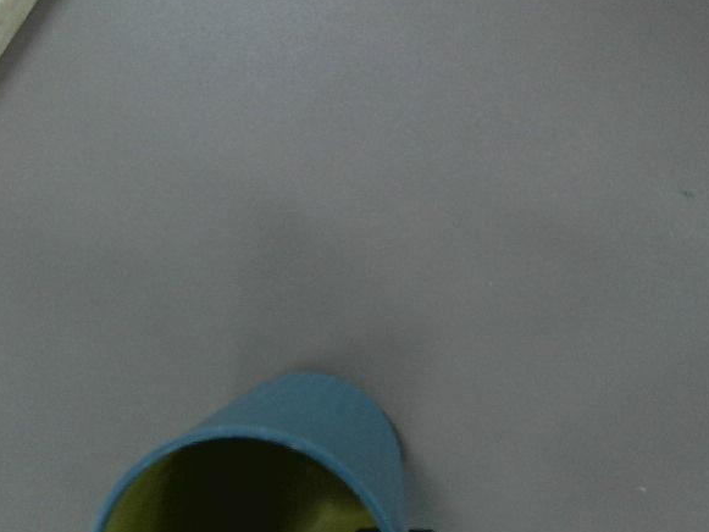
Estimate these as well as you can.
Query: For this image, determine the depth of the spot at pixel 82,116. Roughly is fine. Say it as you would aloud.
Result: twenty-five centimetres
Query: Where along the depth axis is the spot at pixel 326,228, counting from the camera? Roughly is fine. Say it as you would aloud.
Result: twenty-three centimetres
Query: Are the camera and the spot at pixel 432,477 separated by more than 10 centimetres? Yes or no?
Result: yes
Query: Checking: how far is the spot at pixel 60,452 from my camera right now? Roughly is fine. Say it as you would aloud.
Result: twenty-five centimetres
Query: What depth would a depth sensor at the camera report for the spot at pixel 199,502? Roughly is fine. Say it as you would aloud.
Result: twenty-one centimetres
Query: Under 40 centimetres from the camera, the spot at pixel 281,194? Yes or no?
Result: yes
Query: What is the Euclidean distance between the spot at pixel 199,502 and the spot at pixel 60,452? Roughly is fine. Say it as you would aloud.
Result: nine centimetres
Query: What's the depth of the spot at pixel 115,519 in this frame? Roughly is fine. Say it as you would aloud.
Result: sixteen centimetres
